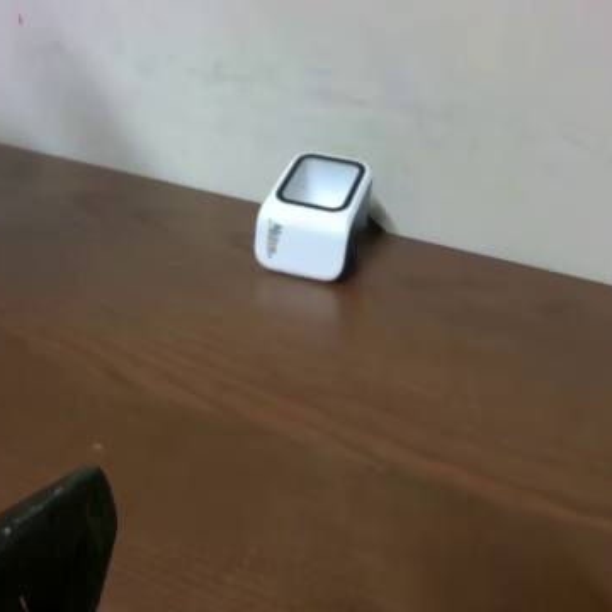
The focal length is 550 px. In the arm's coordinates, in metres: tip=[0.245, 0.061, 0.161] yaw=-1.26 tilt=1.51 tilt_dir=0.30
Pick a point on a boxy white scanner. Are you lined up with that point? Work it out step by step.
Boxy white scanner: pixel (311, 215)
Where the gripper would land if lowered straight down: below the picture
Offset right in the picture ≈ -0.053 m
Offset up in the picture ≈ 0.403 m
Picture right, in the arm's axes = (cos(yaw), sin(yaw)) = (cos(-1.26), sin(-1.26)) = (0.306, -0.952)
Picture up, in the arm's axes = (-sin(yaw), cos(yaw)) = (0.952, 0.306)
Move = offset right × picture right + offset up × picture up = -0.053 × (0.306, -0.952) + 0.403 × (0.952, 0.306) = (0.367, 0.174) m
New position = tip + move = (0.245, 0.061) + (0.367, 0.174) = (0.612, 0.235) m
Distance to move = √(0.367² + 0.174²) = 0.406 m
Lined up (within 0.02 m)? 0.406 ≥ 0.02, so no
